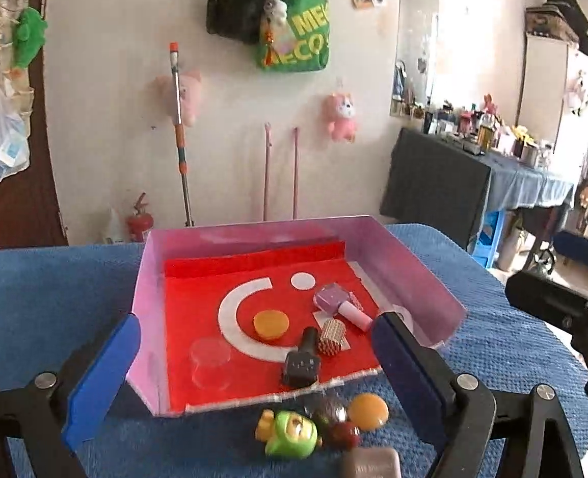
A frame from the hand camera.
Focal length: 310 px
Prompt: Depth ordering question: the point at (x=412, y=108) in front of the point at (x=108, y=53) relative to the camera? Answer yes or no.
Response: No

Prompt: The point at (x=155, y=448) — depth? Answer in feet. Just the number.
Response: 0.6

Prompt: What distance separates the point at (x=155, y=448) from the point at (x=108, y=53)? Answer in feet. Just the number.
Response: 4.6

Prompt: What distance separates the point at (x=408, y=175) from the point at (x=81, y=232)? Answer in feet. Just the number.
Response: 5.7

Prompt: Distance of the point at (x=267, y=190) from the lens? Answer in feet. Just the number.
Response: 5.0

Prompt: For this image, is the point at (x=81, y=232) less than 6 ft away from the camera? Answer yes or no.
Response: Yes

